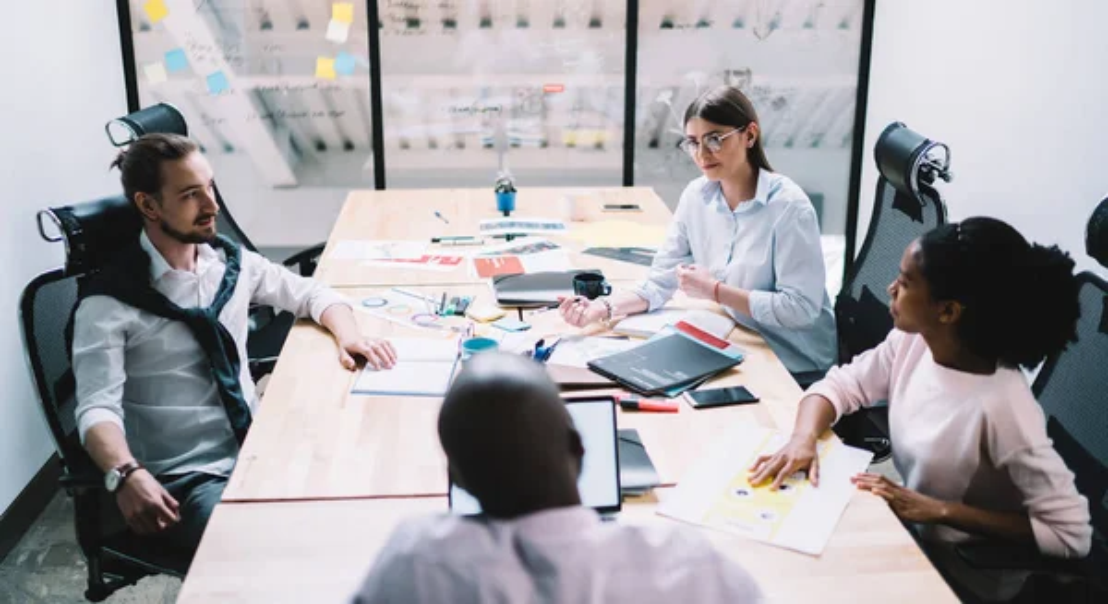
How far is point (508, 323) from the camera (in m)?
2.338
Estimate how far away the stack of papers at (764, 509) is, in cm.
154.9
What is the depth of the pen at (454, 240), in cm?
313.3
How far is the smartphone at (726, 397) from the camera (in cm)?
192.2
